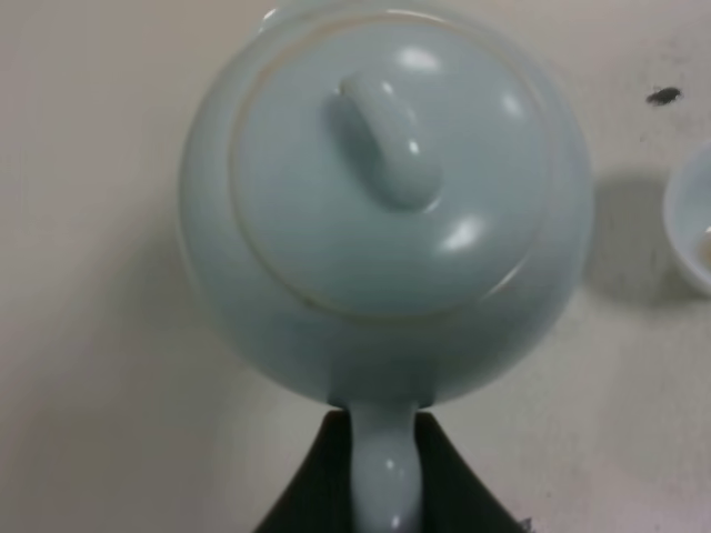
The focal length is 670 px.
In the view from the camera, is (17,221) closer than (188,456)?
No

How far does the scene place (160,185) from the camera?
0.982 ft

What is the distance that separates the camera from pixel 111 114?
0.315 meters

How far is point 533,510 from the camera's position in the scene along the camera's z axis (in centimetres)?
23.5

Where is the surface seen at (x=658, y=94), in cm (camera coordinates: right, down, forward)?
(12.2, -7.0, 27.6)

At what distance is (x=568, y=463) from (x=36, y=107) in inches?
11.06

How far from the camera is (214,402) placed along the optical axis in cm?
26.5

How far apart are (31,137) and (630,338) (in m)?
0.275

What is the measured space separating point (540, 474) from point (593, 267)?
0.262 feet

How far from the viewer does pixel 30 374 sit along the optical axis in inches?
11.06

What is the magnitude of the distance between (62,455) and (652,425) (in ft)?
0.727

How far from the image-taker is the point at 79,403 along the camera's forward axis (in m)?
0.274

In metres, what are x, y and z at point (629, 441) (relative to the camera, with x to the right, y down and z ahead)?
(0.095, 0.061, 0.238)

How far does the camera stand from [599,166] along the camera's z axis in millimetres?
271

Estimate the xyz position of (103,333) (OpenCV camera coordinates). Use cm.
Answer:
(-10.4, 2.8, 28.2)

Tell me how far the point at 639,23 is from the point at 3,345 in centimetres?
30.0

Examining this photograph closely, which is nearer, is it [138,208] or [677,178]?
[677,178]

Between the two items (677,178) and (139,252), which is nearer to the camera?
(677,178)

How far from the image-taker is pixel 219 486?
25.5 cm

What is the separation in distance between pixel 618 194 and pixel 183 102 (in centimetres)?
19.2

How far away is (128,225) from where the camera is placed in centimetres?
29.5
